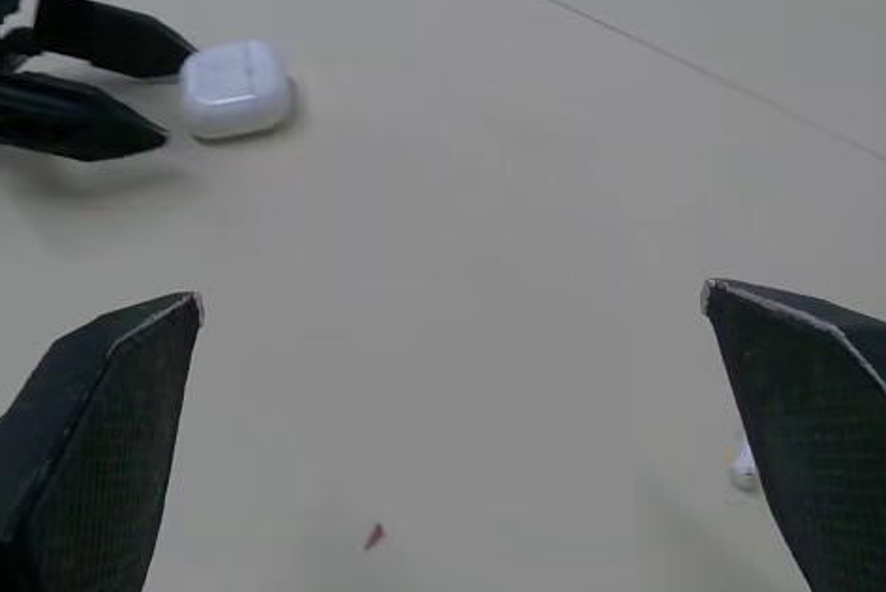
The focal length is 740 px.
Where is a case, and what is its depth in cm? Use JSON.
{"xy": [235, 91], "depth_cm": 27.9}
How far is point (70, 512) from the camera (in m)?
0.062
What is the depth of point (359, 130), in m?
0.280
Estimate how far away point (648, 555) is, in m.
0.135
